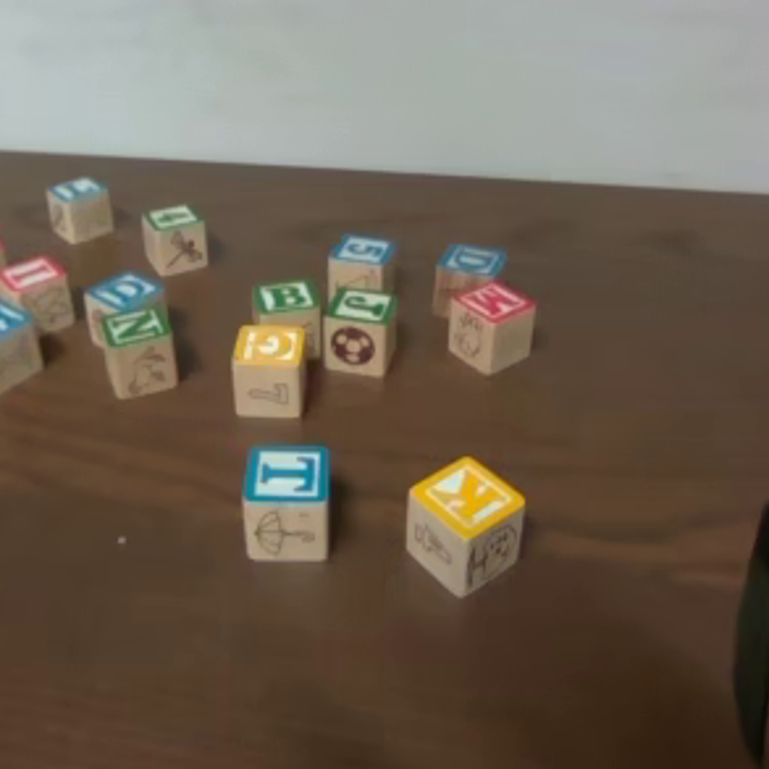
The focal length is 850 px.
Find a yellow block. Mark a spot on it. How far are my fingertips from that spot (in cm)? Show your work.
Where the fingertips would meet: at (288, 605), depth ≈ 9.5 cm
Yellow block: at (465, 494), depth ≈ 29.9 cm
Ahead = object depth − fingertip depth = 29.9 − 9.5 = 20.4 cm
Right of the fingertips ≈ 6.2 cm
Down from the fingertips ≈ 3.6 cm
Total distance = √(ahead² + right² + down²) = √(20.4² + 6.2² + 3.6²) = 21.6 cm
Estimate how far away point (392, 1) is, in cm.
56.1
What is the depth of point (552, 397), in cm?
39.2
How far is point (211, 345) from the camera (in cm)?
43.7
